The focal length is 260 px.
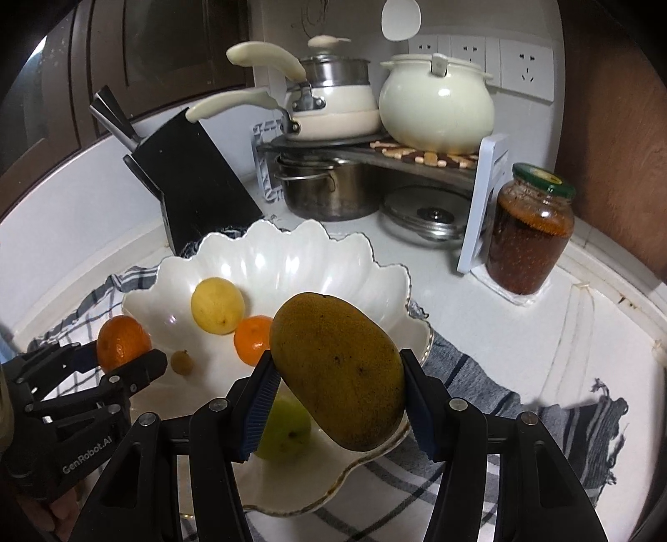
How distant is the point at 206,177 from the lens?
1.087ft

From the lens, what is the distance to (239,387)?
0.084 meters

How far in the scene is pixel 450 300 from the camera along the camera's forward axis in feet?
0.908

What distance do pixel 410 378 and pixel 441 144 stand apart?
11.19 inches

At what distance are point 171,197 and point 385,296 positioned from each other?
332 mm

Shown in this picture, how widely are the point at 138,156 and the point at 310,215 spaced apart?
29.8cm

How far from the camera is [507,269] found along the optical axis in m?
0.261

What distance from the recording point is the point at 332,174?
360 millimetres

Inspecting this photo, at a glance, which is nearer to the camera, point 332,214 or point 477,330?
point 477,330

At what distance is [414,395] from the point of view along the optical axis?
8.6cm

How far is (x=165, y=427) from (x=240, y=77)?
637mm

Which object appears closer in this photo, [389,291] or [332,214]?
[389,291]

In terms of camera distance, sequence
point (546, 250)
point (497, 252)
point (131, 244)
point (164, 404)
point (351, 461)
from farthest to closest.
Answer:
point (131, 244) → point (497, 252) → point (546, 250) → point (164, 404) → point (351, 461)

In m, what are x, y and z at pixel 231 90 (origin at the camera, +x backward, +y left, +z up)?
(-0.410, 0.234, 0.432)

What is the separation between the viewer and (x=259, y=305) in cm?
27.4

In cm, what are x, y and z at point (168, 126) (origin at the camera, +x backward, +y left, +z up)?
(-25.0, 23.8, 22.4)

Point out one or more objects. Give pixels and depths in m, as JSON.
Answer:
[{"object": "mango", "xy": [340, 377], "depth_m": 0.091}]

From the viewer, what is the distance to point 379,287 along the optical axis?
8.81 inches
